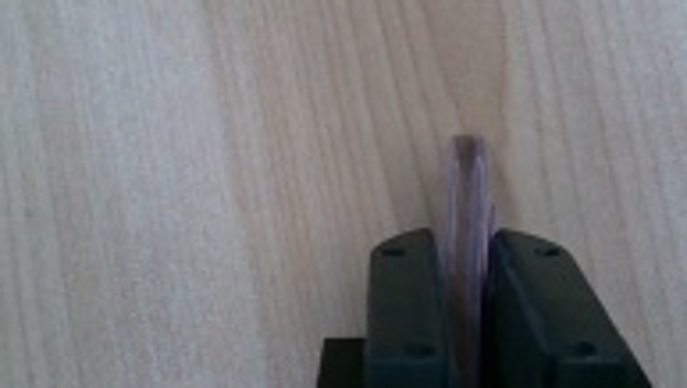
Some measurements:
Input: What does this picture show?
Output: Two dark gripper jaws hold a thin, see-through, purplish piece over a pale surface with wood grain.
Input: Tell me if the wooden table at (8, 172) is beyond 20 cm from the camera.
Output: No
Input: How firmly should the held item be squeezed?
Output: Gently, just enough to hold it
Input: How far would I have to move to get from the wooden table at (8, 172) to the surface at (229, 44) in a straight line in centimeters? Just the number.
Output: 3.8
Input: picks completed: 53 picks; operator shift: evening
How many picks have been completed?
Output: 53 picks
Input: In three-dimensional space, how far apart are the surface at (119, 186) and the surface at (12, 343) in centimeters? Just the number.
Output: 2.7
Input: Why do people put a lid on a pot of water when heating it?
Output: A lid traps heat so the water boils sooner.
